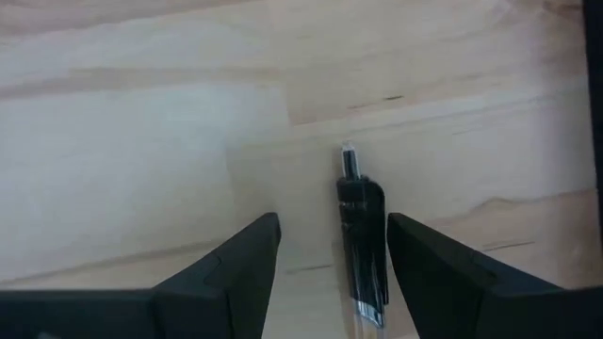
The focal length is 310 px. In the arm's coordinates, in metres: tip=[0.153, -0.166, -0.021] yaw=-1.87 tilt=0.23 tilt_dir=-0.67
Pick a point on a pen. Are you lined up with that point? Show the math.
Pen: pixel (363, 236)
Where the gripper would land: (331, 223)
Error right in the picture ≈ 0.009 m
Error up in the picture ≈ -0.001 m
Picture right, in the arm's axes = (cos(yaw), sin(yaw)) = (cos(-1.87), sin(-1.87)) = (-0.295, -0.956)
Picture up, in the arm's axes = (-sin(yaw), cos(yaw)) = (0.956, -0.295)
Move = error right · picture right + error up · picture up = 0.009 · (-0.295, -0.956) + (-0.001) · (0.956, -0.295) = (-0.004, -0.008) m
Goal = tip + move = (0.153, -0.166) + (-0.004, -0.008) = (0.149, -0.174) m
Distance to move = √((-0.004)² + (-0.008)²) = 0.009 m
Lined up (within 0.02 m)? 0.009 < 0.02, so yes
